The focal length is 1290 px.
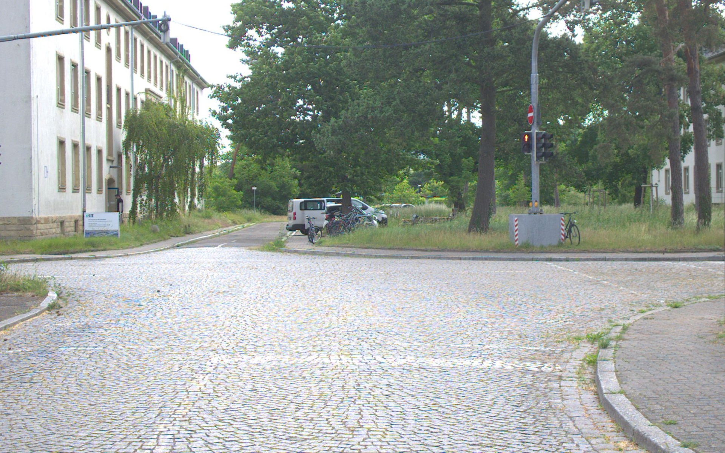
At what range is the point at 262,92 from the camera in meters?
57.7

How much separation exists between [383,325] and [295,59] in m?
40.0

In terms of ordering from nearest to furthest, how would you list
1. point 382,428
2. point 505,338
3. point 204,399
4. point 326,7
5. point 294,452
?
point 294,452 → point 382,428 → point 204,399 → point 505,338 → point 326,7

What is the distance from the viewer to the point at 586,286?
23660mm

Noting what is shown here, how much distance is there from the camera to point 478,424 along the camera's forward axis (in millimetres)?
9232

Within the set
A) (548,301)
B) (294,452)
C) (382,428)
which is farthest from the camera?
(548,301)

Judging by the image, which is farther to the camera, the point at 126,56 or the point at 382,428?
the point at 126,56

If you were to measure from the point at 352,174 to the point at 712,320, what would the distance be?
41416 millimetres

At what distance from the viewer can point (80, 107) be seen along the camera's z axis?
181 ft

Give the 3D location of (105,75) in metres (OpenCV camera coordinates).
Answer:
(-12.01, -6.87, 61.01)

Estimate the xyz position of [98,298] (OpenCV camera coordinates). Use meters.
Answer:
(-4.27, 1.24, 21.09)

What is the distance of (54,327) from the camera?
1672cm

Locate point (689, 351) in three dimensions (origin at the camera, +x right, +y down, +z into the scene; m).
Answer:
(3.24, 1.27, 12.75)

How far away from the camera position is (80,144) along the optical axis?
55030mm

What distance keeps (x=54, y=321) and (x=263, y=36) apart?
1700 inches

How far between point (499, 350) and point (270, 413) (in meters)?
4.70

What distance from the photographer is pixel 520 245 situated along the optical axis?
37387 millimetres

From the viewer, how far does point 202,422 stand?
902 centimetres

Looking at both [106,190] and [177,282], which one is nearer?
[177,282]

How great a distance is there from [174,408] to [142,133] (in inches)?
2297

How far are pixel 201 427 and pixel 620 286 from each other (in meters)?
15.9

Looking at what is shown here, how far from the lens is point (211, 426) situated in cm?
892

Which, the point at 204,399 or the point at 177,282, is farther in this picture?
the point at 177,282
